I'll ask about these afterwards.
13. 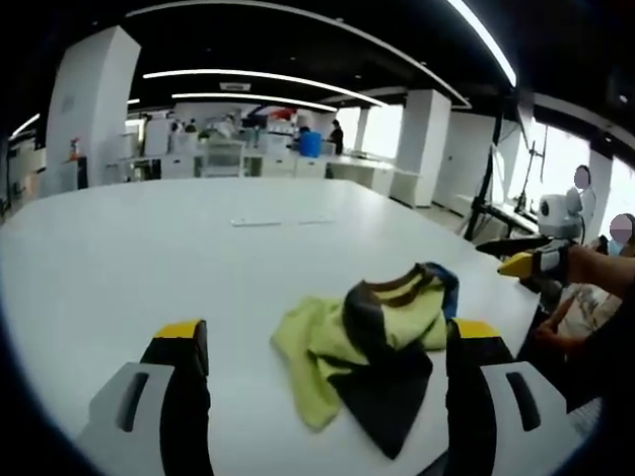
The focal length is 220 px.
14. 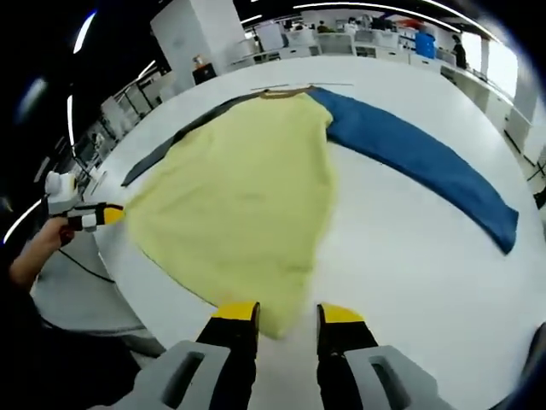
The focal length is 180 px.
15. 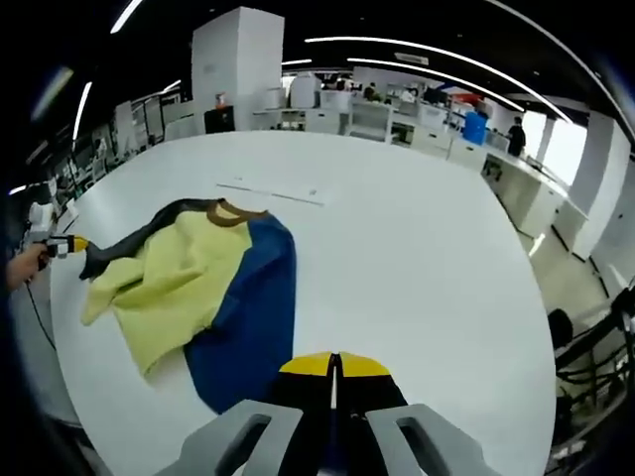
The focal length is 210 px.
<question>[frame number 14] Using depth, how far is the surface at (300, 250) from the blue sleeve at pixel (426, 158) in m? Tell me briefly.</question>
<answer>I get 0.18m.</answer>
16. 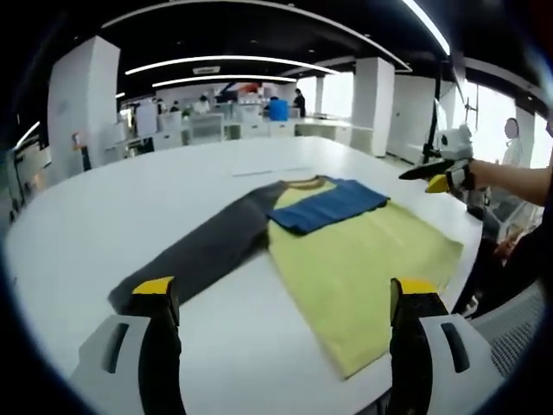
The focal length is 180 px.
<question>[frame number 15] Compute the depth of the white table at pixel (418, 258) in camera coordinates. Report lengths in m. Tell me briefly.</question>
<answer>It's roughly 0.27m from the lens.</answer>
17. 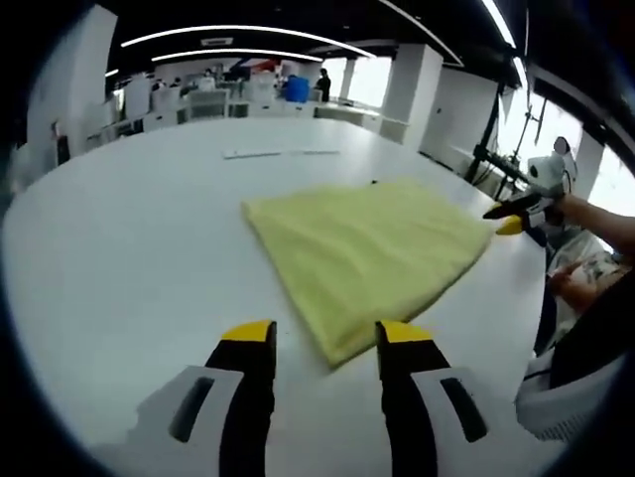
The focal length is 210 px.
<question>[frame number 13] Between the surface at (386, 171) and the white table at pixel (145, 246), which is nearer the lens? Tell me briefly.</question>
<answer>The white table at pixel (145, 246), it seems.</answer>
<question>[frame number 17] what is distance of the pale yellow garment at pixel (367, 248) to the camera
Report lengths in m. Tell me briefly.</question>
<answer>0.23m from the camera.</answer>
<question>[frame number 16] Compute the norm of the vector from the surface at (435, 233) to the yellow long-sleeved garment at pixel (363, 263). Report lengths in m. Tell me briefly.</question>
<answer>Best guess: 0.23m.</answer>
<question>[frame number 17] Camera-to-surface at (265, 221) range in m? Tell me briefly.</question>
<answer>0.23m or so.</answer>
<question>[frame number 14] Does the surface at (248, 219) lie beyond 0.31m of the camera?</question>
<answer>no</answer>
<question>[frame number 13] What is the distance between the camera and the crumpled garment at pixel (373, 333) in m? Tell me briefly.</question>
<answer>0.22m or so.</answer>
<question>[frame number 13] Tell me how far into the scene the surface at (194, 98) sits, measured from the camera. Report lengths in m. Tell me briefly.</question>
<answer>It's 4.39m away.</answer>
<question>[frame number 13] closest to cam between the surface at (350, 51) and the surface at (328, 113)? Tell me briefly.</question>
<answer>The surface at (350, 51).</answer>
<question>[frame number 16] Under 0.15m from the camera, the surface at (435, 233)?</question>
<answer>no</answer>
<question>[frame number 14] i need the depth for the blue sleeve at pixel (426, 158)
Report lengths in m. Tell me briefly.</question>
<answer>Around 0.16m.</answer>
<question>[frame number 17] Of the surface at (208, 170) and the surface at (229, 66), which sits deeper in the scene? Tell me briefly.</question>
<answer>The surface at (229, 66) is more distant.</answer>
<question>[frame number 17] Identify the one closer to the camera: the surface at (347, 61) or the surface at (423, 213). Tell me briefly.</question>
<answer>The surface at (423, 213) sits closer.</answer>
